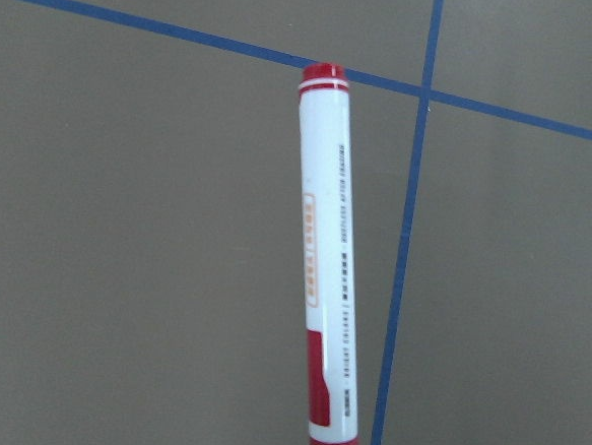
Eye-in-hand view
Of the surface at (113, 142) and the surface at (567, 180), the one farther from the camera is the surface at (567, 180).
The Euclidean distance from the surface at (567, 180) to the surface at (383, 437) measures 32.2 centimeters.
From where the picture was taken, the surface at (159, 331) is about 40.2 centimeters away.
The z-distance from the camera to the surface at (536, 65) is 48.5 centimeters.
